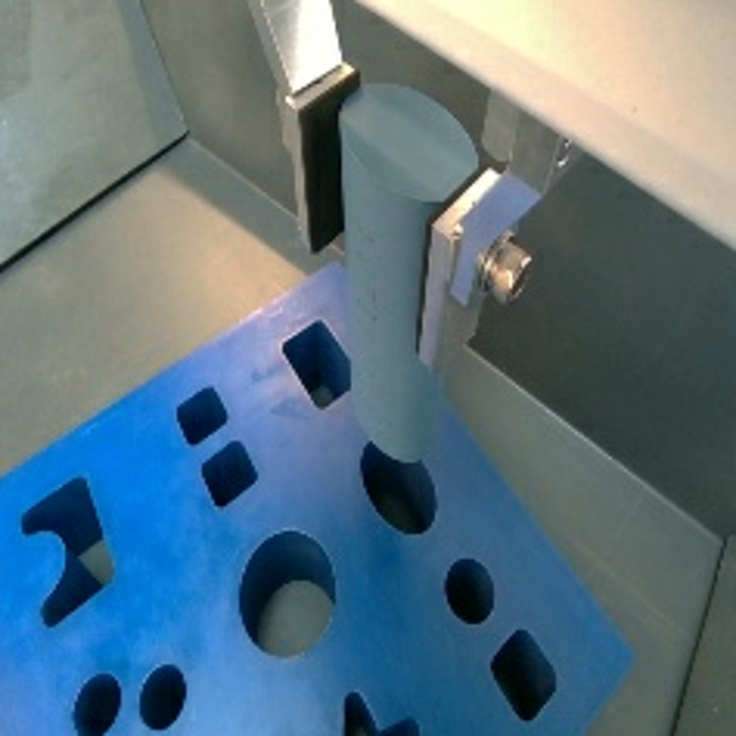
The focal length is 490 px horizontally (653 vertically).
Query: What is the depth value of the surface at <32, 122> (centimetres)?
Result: The depth is 39.0 cm.
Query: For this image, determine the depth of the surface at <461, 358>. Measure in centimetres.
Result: It's about 34.7 cm away.
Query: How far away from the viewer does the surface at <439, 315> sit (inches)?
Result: The camera is 5.0 in from the surface at <439, 315>.
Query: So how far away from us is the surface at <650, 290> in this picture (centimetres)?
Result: 26.7 cm or so.
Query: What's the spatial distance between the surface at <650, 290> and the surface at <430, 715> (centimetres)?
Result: That's roughly 20.3 cm.
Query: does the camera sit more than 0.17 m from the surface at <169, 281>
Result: Yep
